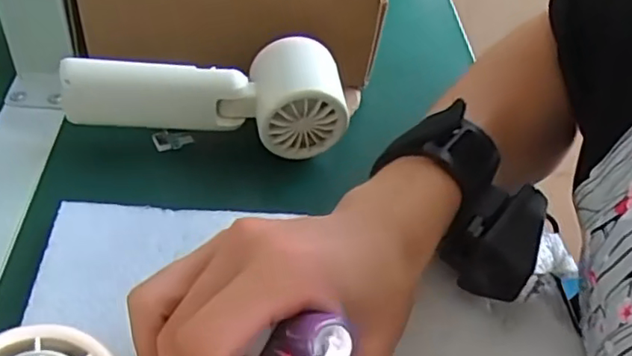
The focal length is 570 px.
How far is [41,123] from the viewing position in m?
0.366

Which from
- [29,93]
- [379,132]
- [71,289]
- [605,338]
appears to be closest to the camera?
[605,338]

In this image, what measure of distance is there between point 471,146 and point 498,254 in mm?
55

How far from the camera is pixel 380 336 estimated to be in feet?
0.668

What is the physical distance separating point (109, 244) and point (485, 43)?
2.398 feet

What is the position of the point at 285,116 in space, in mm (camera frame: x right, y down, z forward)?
(-19, -35, 340)

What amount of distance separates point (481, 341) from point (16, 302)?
8.84 inches

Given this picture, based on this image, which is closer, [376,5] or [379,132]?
[376,5]

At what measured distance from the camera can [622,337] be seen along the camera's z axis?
22.8 centimetres

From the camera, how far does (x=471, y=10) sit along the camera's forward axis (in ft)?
2.753

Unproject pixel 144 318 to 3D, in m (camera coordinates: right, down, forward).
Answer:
(-0.063, 0.051, 0.201)

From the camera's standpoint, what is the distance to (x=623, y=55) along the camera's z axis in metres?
0.273

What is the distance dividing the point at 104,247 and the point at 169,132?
0.094m

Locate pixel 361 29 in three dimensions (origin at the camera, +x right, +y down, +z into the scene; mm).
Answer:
(30, -100, 405)

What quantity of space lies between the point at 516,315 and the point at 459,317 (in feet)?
0.095

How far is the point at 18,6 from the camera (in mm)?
366

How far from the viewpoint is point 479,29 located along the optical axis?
86.5 centimetres

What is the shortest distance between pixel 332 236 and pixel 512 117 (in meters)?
0.168

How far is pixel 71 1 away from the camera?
1.206ft

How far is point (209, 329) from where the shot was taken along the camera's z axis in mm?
176

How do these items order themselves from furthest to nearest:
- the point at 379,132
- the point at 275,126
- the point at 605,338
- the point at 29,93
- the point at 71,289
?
the point at 379,132
the point at 29,93
the point at 275,126
the point at 71,289
the point at 605,338

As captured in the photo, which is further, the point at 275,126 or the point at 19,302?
the point at 275,126
